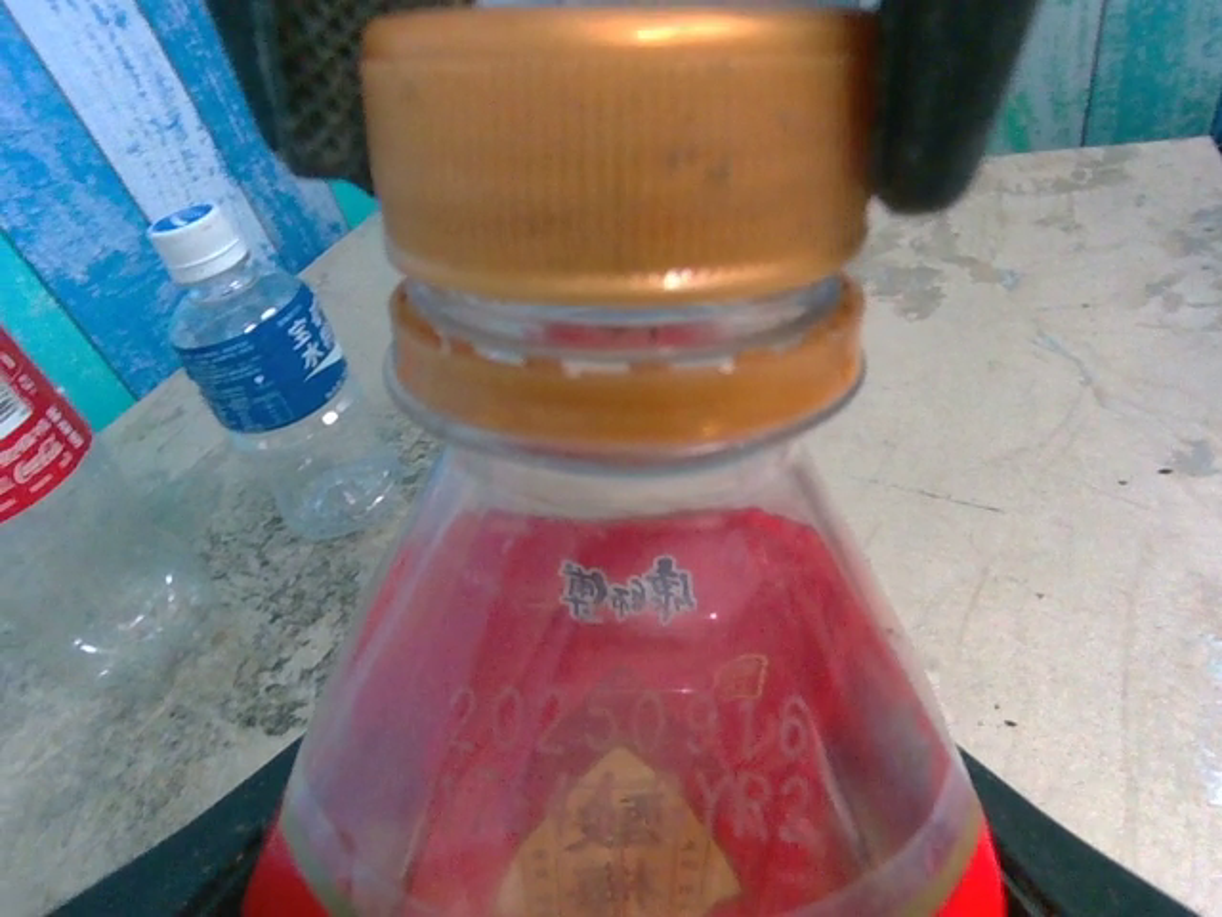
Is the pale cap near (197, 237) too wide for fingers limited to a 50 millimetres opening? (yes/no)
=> No
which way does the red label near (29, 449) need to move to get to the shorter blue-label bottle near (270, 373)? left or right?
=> Right
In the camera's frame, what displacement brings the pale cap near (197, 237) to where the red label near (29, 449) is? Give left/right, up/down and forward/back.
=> Left: 37 millimetres, then down: 84 millimetres, then back: 37 millimetres
